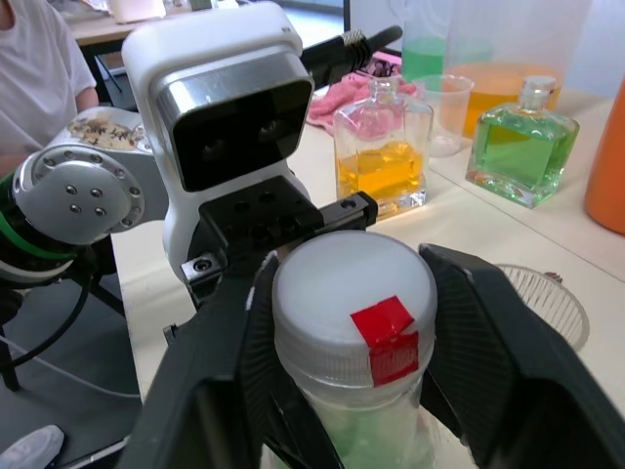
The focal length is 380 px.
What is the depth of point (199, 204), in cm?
13.6
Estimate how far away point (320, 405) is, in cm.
9.4
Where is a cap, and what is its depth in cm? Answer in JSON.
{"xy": [353, 299], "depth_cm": 8.0}
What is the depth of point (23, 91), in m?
0.86
